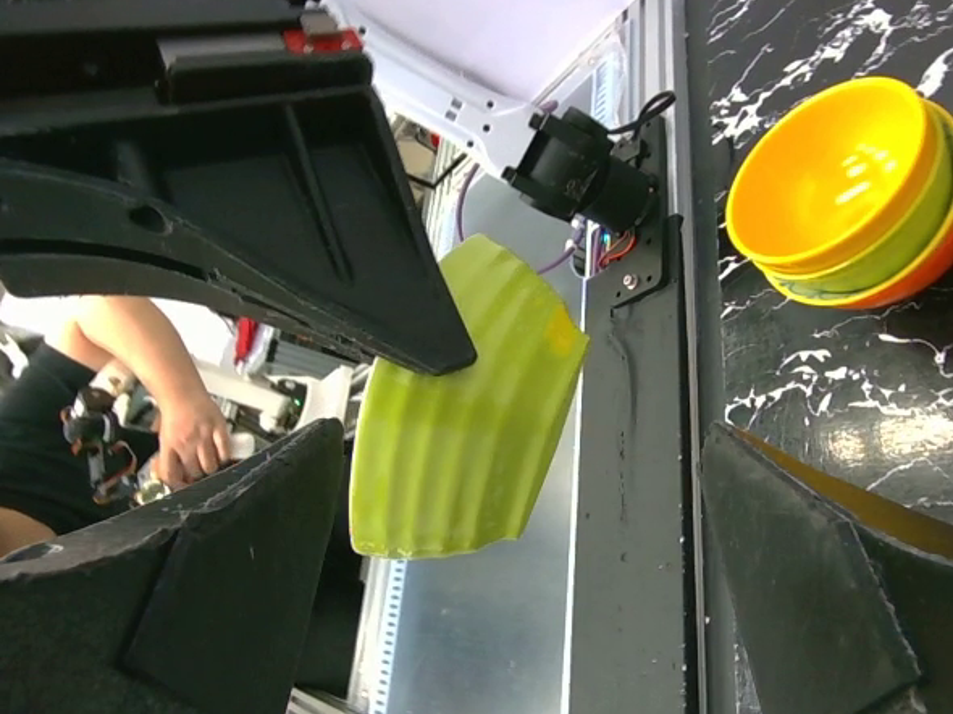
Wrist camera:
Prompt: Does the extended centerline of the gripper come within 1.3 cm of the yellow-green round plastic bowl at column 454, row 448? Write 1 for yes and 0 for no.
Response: 0

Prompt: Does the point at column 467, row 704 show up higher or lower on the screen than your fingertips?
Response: lower

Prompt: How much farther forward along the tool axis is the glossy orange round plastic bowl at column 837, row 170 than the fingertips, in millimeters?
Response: about 229 mm

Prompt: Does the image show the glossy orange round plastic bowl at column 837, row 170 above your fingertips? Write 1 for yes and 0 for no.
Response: 1

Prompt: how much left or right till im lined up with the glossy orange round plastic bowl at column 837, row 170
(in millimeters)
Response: 182 mm right

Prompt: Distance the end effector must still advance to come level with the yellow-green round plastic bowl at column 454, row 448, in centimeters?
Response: about 0.8 cm

